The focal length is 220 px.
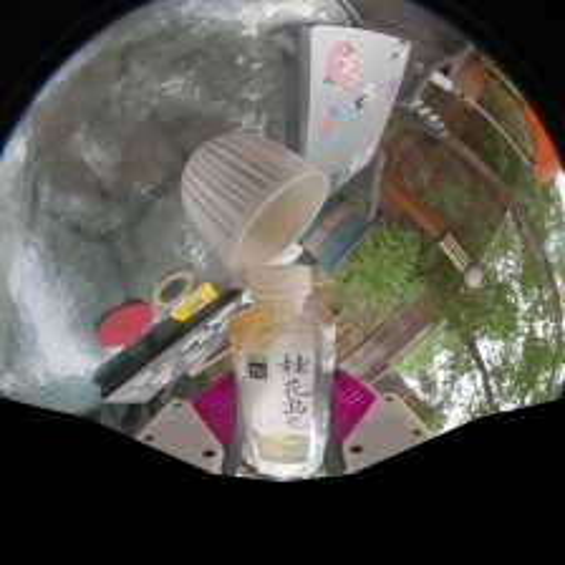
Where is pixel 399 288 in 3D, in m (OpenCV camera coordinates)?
(0.227, 0.015, 0.390)

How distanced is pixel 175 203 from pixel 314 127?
0.15 meters

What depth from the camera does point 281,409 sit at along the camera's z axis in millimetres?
104

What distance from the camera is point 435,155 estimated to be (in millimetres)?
2084

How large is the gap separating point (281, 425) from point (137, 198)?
0.18 metres

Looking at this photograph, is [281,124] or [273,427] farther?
[281,124]

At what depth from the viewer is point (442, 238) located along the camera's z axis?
72.51 inches

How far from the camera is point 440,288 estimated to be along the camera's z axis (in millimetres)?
2151

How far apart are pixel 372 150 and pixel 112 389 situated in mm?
642

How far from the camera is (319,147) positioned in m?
0.22

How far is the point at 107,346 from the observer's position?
0.21 m

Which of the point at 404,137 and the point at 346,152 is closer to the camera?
the point at 346,152

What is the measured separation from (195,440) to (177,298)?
10.09 inches

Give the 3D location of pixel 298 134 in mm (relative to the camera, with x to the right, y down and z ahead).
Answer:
(17, -160, 202)

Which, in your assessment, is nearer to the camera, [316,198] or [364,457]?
[364,457]

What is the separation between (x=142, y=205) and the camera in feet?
0.45

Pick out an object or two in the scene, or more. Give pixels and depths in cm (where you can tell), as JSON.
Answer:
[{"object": "white ribbed cup", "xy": [250, 195], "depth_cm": 11.1}, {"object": "bottle", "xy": [278, 374], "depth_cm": 10.3}, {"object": "table", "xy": [76, 228]}]

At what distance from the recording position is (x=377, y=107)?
0.703 ft
